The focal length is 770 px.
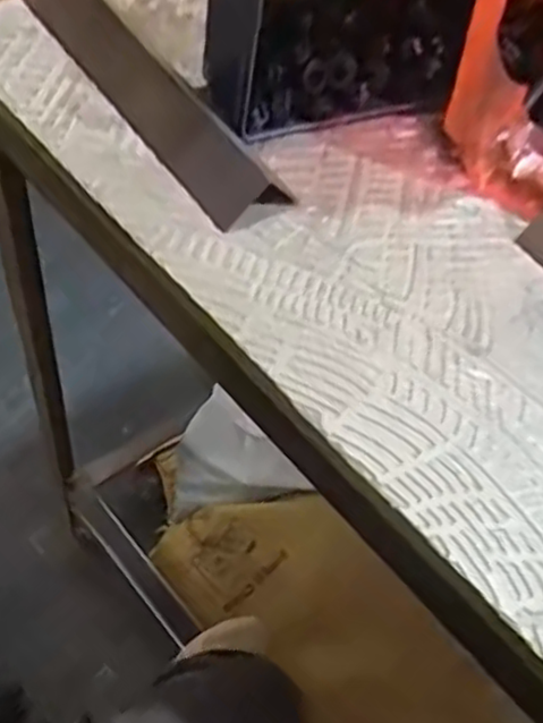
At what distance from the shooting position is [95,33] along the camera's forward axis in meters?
0.502

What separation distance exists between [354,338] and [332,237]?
0.071m

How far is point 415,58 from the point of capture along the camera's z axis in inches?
20.03

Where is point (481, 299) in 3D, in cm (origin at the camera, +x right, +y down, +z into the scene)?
(11.0, -3.0, 43.3)

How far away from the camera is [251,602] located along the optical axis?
1043 millimetres

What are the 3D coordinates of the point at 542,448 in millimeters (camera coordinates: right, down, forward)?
(128, 43, 381)

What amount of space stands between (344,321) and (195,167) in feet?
0.411

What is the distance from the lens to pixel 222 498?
1142mm

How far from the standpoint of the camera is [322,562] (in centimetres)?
103.3

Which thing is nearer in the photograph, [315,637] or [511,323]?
[511,323]

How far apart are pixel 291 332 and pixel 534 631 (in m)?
0.178

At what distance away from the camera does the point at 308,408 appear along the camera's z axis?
1.214 feet

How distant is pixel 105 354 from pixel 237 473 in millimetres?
507

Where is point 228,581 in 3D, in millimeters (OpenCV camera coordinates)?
(-60, 312, 1053)

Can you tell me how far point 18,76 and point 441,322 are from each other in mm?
297

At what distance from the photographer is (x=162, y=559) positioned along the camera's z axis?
1.082 m

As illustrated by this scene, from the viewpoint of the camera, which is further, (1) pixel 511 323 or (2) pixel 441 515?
(1) pixel 511 323

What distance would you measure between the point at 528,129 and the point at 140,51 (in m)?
0.231

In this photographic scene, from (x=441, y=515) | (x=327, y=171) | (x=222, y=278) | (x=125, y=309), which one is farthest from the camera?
(x=125, y=309)

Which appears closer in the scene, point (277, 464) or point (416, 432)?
point (416, 432)

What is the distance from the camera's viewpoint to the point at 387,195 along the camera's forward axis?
0.472 metres

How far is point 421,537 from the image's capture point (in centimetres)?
34.1

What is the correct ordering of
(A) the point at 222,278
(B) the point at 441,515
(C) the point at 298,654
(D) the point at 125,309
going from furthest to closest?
1. (D) the point at 125,309
2. (C) the point at 298,654
3. (A) the point at 222,278
4. (B) the point at 441,515
